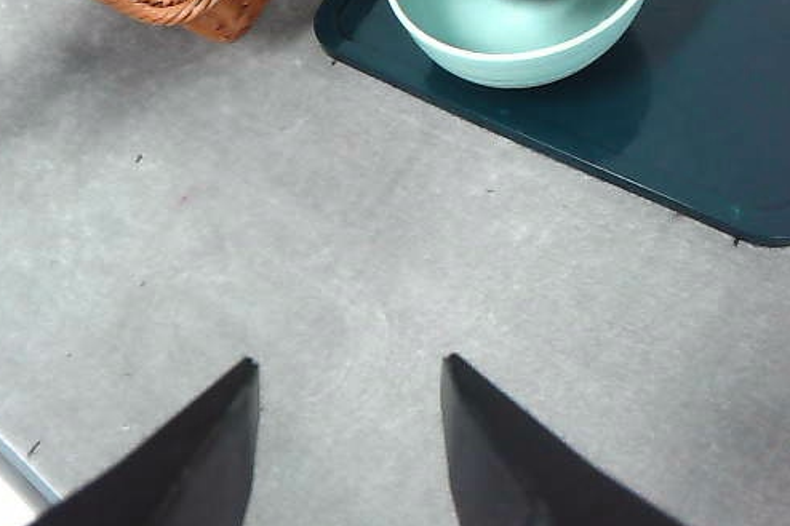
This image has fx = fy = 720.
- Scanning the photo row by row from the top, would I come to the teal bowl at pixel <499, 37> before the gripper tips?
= yes
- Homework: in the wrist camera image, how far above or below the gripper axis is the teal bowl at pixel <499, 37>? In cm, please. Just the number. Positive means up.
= 2.1
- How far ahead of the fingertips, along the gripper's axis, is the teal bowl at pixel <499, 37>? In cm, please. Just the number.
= 26.2
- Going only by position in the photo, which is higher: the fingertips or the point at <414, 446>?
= the fingertips
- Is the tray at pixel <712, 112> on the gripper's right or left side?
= right
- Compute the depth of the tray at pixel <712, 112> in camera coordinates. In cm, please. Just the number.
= 31.9
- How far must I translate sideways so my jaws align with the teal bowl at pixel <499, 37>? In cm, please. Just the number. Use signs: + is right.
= 7.6
